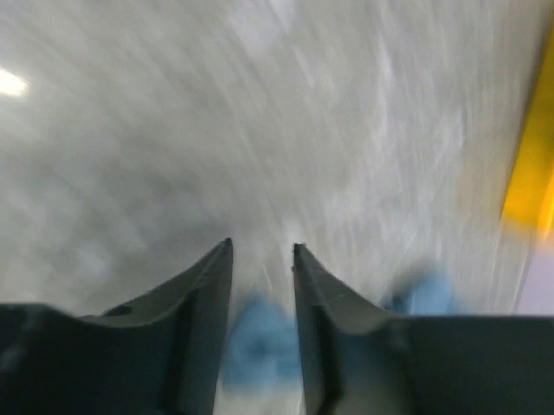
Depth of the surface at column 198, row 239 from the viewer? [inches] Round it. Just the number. 9
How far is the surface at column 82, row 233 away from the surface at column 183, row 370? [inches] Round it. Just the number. 5
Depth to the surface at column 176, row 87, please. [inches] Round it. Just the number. 8
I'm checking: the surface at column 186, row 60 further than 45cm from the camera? no
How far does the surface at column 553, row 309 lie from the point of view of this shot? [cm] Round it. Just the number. 61
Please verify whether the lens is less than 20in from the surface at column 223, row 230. yes
